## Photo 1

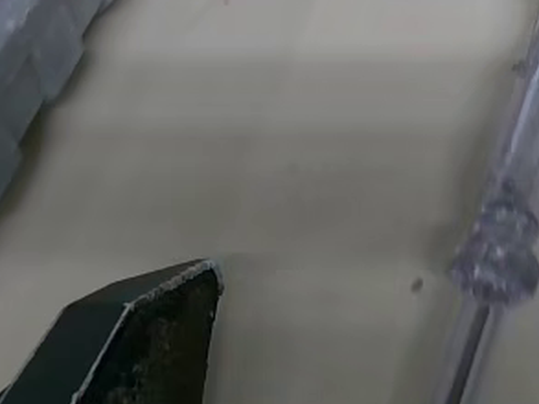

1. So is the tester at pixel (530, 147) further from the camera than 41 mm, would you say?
Yep.
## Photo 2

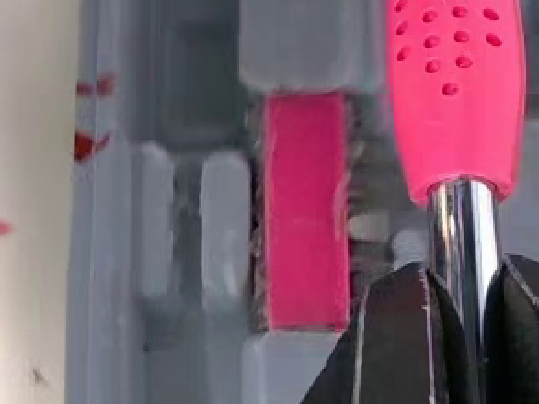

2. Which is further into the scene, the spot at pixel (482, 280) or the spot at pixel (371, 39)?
The spot at pixel (371, 39).
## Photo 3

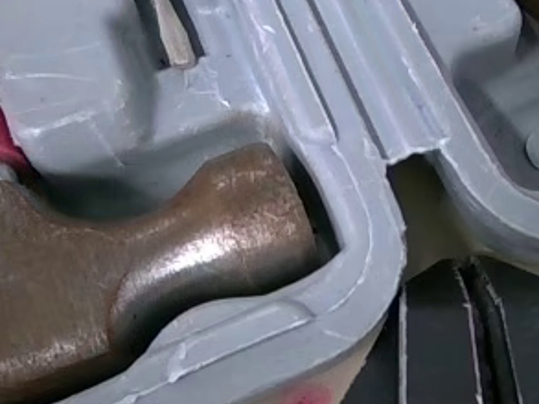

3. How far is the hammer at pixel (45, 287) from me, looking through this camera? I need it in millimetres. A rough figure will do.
About 88 mm.
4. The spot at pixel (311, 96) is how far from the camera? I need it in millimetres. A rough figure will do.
About 93 mm.
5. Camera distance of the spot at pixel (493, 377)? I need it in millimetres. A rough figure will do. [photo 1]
About 91 mm.
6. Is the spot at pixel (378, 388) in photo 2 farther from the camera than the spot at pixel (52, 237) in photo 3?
Nope.
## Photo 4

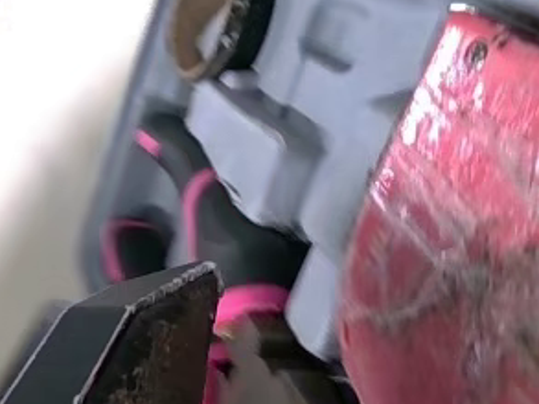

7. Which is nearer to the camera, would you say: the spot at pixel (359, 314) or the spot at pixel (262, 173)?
The spot at pixel (359, 314).
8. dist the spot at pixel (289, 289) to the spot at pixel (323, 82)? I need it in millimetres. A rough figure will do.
About 43 mm.
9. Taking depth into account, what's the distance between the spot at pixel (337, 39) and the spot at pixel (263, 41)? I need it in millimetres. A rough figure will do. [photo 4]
About 27 mm.
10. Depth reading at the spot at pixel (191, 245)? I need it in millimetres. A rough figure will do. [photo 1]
About 111 mm.
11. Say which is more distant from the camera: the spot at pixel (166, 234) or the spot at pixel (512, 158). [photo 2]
The spot at pixel (166, 234).
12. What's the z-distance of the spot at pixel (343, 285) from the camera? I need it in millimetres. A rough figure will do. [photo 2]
About 136 mm.
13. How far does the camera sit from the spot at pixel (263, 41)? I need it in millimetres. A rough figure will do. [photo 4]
About 172 mm.
